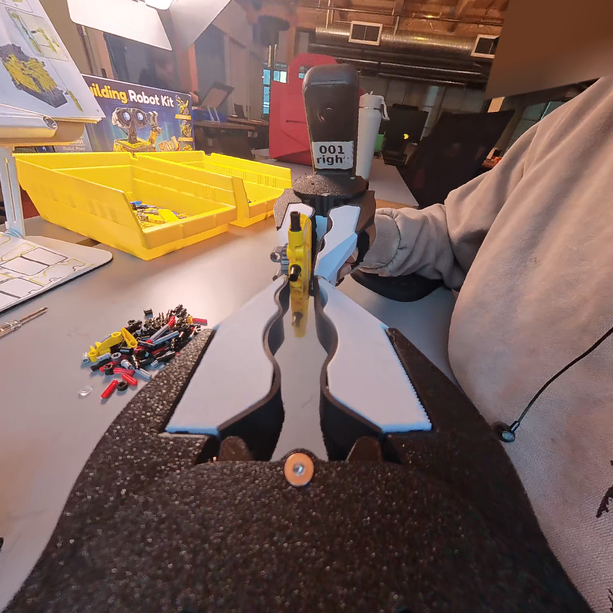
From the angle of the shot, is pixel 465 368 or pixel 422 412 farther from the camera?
pixel 465 368

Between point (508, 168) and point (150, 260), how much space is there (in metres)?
0.50

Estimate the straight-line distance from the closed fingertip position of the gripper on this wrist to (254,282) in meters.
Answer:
0.24

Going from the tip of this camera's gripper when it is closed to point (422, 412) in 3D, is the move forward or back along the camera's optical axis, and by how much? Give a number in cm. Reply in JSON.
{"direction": "back", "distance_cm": 8.5}

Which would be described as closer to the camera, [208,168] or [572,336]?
[572,336]

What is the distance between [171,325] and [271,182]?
53.7 cm

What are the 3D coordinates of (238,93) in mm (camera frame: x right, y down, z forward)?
(-1092, -3451, 4159)

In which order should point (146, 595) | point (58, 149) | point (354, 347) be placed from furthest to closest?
point (58, 149)
point (354, 347)
point (146, 595)

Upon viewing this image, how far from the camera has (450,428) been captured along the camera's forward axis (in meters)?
0.06

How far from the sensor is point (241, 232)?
536 mm

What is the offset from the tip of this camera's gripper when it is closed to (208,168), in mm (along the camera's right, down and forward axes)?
(-280, -377, 577)

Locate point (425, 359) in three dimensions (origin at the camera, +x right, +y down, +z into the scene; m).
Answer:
(0.039, 0.017, 0.084)

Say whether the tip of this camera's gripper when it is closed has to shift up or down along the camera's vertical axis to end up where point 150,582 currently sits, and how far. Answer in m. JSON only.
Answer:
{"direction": "down", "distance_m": 0.056}

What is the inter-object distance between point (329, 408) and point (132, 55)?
32.00 inches

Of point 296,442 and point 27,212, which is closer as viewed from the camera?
point 296,442

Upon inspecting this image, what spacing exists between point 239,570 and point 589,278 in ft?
0.84

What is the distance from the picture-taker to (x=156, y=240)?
1.222ft

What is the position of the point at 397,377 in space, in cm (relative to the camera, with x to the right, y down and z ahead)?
(2.7, 2.1, 7.8)

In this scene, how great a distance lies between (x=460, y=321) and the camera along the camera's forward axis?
11.06 inches

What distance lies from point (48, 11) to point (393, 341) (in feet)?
2.60

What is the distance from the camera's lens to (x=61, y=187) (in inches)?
14.78

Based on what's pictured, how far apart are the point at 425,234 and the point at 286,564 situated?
39.1cm

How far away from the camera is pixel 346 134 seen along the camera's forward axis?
22.9cm

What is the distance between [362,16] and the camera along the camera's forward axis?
191.39 inches

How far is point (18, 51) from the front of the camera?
0.916 ft

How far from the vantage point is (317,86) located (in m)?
0.20

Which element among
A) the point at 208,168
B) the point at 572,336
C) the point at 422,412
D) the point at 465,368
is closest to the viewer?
the point at 422,412
